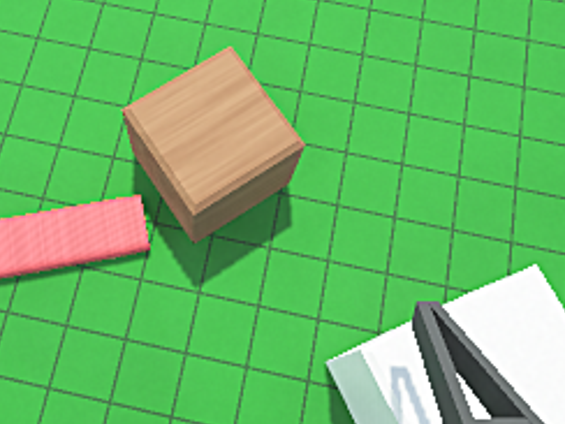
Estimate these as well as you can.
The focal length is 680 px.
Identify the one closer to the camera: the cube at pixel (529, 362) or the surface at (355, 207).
Pretty sure it's the cube at pixel (529, 362).
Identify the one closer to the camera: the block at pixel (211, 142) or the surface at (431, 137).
Pretty sure it's the block at pixel (211, 142).
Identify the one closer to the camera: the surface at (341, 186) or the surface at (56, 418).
Pretty sure it's the surface at (56, 418).
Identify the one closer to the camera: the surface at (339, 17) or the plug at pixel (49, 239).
Pretty sure it's the plug at pixel (49, 239).
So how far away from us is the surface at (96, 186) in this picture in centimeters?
Its depth is about 15.9 centimetres.
